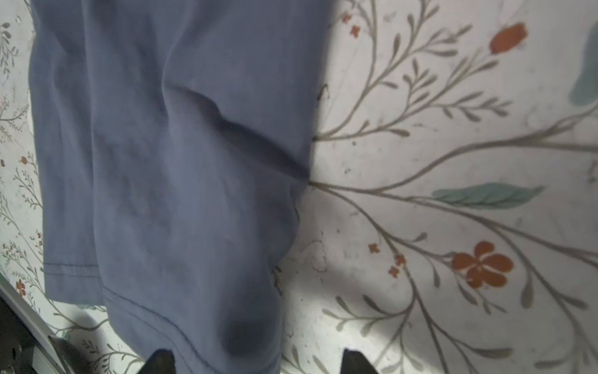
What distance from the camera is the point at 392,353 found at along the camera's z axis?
12.4 centimetres

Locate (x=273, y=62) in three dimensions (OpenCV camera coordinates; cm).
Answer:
(-1.1, -4.6, 12.3)

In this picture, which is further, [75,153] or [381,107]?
[75,153]

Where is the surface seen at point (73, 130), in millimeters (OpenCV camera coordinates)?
(-125, -29, 154)

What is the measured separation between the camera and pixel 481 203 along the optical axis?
110 millimetres

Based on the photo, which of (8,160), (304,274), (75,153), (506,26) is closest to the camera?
(506,26)

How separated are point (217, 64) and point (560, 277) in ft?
0.448

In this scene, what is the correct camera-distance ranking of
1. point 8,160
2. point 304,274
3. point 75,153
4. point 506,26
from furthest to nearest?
point 8,160 → point 75,153 → point 304,274 → point 506,26

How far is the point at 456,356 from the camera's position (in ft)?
0.381

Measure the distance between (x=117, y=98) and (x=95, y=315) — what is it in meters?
0.148

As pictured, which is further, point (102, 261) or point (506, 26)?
point (102, 261)

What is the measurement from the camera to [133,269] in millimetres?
140

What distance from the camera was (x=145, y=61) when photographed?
0.132m

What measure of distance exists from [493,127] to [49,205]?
0.240m

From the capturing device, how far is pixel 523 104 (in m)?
0.105

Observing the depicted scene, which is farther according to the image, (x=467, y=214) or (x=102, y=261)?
(x=102, y=261)

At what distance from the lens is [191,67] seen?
126 millimetres

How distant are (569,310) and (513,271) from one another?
1.7cm

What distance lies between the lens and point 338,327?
0.430 ft

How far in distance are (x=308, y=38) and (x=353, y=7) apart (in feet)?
0.061

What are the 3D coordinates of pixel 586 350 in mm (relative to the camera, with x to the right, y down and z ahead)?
(85, 46, 104)

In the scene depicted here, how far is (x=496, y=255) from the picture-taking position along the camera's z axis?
110mm
